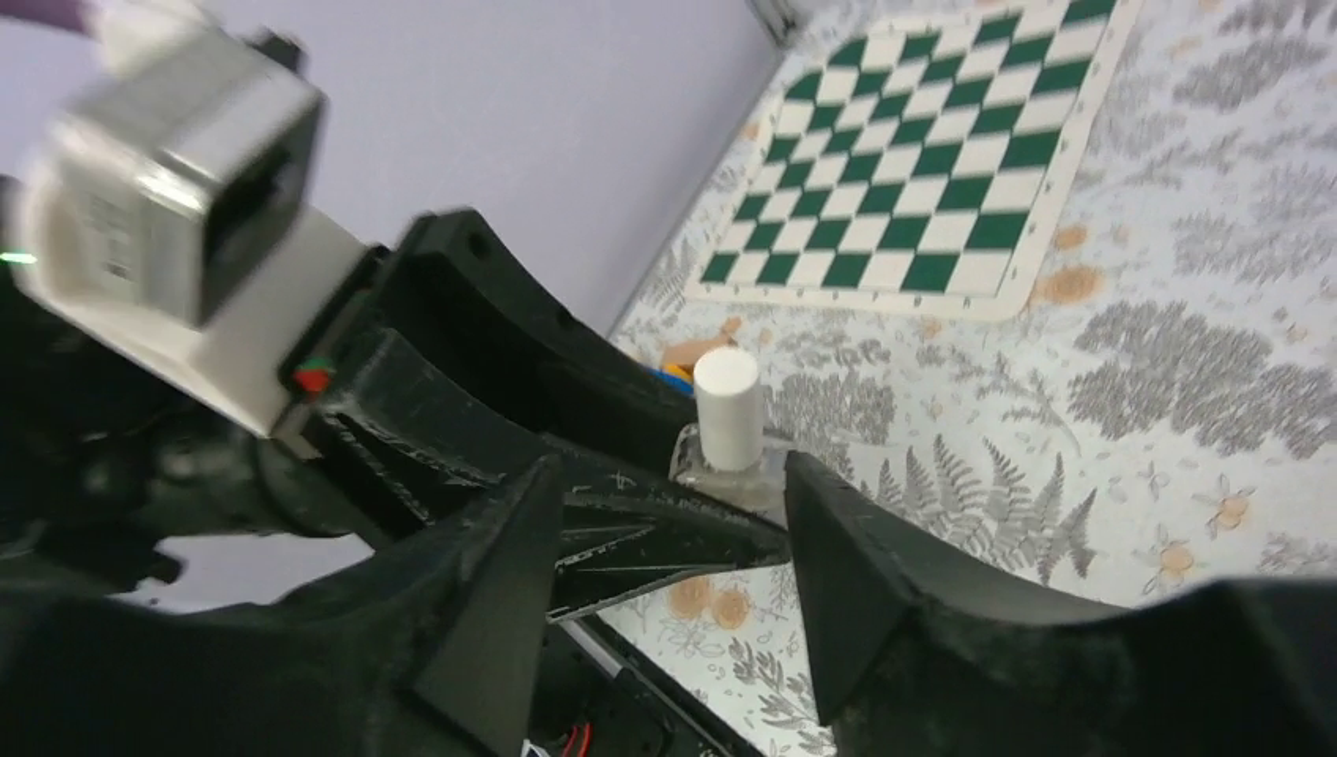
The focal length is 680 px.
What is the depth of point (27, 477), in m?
0.18
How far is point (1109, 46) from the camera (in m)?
0.51
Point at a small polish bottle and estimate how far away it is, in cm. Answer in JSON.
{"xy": [730, 456], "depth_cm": 16.7}
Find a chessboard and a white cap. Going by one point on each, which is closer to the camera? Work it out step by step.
Chessboard: pixel (893, 212), depth ≈ 56.0 cm
White cap: pixel (726, 374), depth ≈ 15.3 cm
Depths: 15.3 < 56.0
Closer: white cap
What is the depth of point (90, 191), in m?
0.11
